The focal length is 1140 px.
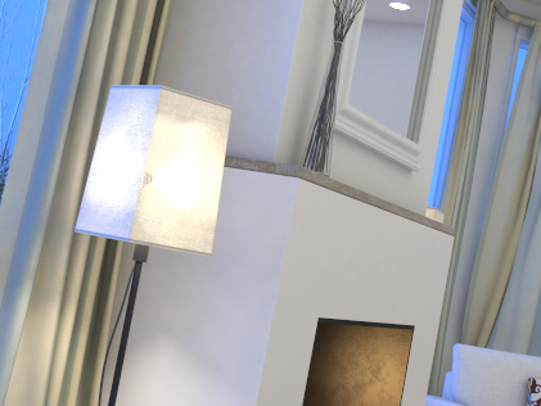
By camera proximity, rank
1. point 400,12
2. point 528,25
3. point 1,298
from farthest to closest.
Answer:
point 528,25
point 400,12
point 1,298

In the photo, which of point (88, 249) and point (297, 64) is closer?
point (88, 249)

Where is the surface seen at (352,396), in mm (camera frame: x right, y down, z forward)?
(273, 640, 3772)

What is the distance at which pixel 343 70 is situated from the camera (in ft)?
9.95

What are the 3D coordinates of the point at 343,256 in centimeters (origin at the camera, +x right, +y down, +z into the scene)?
(20, 14, 303)

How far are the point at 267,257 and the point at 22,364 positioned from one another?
61cm

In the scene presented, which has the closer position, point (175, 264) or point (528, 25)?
point (175, 264)

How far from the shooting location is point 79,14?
2.52m

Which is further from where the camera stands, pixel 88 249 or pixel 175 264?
pixel 175 264

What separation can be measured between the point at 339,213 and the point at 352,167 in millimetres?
348

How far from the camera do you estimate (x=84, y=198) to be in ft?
7.86

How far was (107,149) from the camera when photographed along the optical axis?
2369mm

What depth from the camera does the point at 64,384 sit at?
2.65m

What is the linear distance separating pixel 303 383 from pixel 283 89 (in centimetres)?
75

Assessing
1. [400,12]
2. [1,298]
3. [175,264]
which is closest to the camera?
[1,298]

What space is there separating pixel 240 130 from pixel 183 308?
1.52 ft

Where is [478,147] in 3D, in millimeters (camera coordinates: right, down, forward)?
(1084, -291, 5902)

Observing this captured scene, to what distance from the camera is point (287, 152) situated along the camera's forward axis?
9.34 feet

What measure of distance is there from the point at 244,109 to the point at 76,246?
1.82ft

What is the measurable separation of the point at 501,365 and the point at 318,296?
7.36ft

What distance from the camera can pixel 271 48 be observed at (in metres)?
2.82

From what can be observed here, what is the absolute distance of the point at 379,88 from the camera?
3356mm

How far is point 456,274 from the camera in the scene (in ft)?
19.3
